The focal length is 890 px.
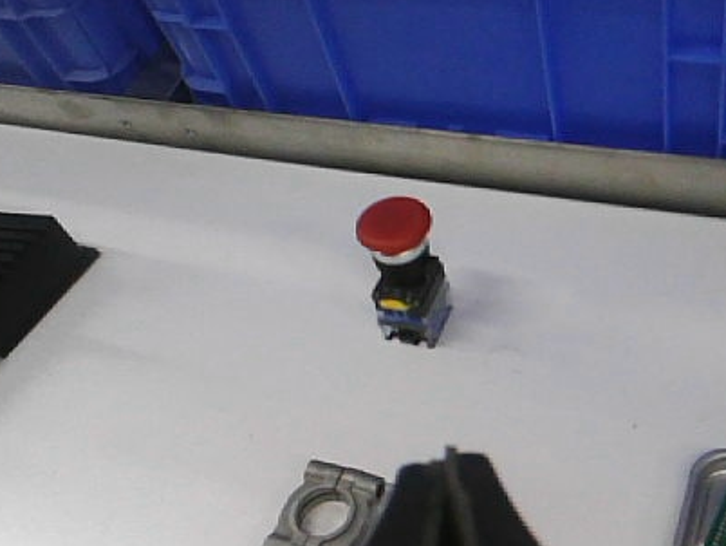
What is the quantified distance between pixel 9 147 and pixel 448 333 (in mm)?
415

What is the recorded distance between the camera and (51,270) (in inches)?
22.29

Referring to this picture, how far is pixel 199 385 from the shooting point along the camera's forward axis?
1.612ft

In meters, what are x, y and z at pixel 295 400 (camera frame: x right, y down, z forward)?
(-0.035, 0.067, 0.469)

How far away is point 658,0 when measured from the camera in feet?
1.385

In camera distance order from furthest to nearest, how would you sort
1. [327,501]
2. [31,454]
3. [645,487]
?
[31,454]
[327,501]
[645,487]

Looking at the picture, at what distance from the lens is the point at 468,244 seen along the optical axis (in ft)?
1.722

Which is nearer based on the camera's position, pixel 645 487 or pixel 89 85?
pixel 645 487

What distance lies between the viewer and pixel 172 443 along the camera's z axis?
466 mm

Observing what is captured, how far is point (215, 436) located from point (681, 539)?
23.2cm

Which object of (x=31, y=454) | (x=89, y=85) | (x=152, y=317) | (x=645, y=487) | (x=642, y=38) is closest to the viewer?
(x=645, y=487)

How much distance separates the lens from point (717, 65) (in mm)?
439

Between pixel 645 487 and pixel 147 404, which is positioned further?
pixel 147 404

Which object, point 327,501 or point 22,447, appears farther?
point 22,447

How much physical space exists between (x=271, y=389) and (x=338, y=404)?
40 mm

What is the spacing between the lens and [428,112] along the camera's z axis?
1.818ft

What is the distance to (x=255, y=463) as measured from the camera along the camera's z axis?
0.445m

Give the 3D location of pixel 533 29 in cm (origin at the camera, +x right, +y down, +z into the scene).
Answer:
(9.0, -12.8, 46.6)

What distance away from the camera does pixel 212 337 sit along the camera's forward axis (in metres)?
0.516

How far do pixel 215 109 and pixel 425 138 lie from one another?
156 mm

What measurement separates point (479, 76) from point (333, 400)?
0.204 meters

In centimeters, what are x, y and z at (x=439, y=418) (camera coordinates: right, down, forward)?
(3.8, 7.2, 44.0)

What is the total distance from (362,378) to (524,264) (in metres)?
0.116
